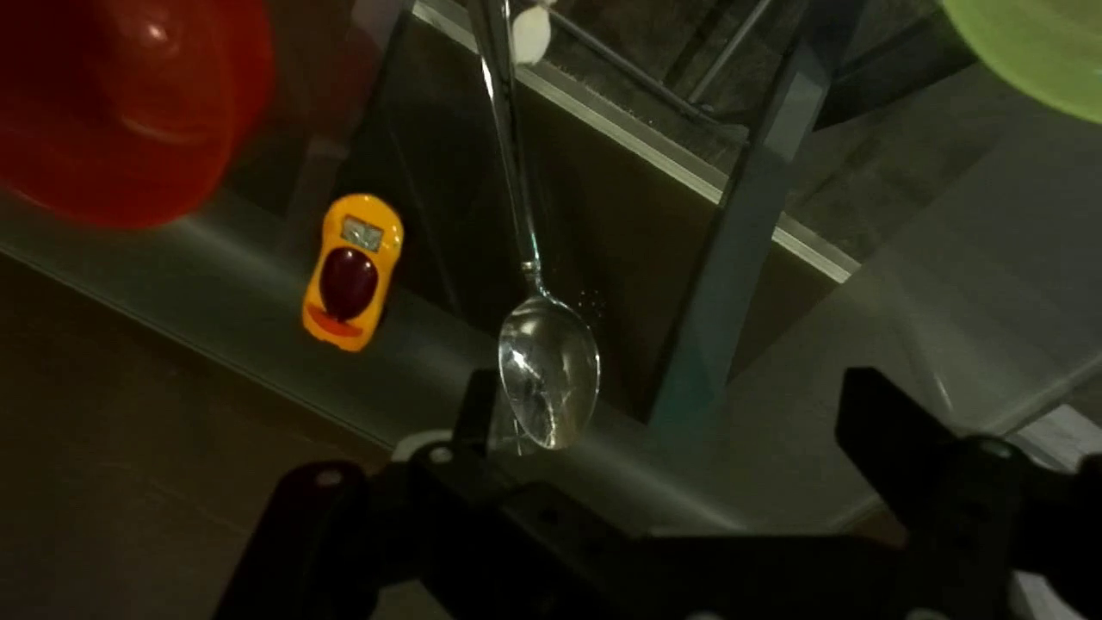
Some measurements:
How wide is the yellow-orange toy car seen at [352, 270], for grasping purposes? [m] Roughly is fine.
~0.03 m.

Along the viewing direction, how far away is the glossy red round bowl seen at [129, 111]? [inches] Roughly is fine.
~9 in.

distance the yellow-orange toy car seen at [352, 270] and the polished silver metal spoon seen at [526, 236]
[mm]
~70 mm.

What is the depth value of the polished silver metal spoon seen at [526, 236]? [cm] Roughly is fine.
~25 cm.

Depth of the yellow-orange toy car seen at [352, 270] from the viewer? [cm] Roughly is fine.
~25 cm.

